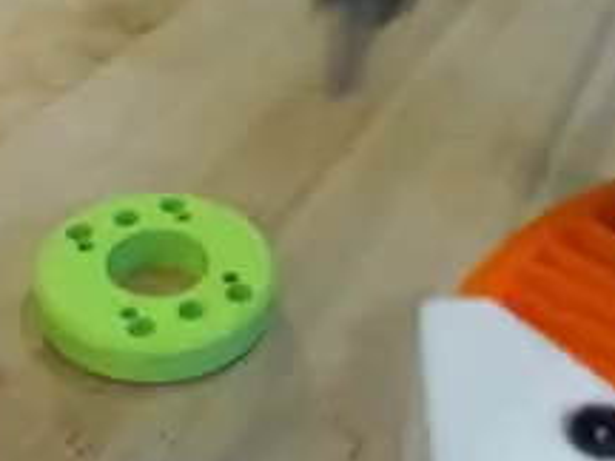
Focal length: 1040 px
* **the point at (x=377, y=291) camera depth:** 41.9 cm
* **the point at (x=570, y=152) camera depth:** 50.9 cm
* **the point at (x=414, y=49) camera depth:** 57.5 cm
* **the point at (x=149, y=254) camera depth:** 41.3 cm
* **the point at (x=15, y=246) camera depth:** 42.5 cm
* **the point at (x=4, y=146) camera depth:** 47.6 cm
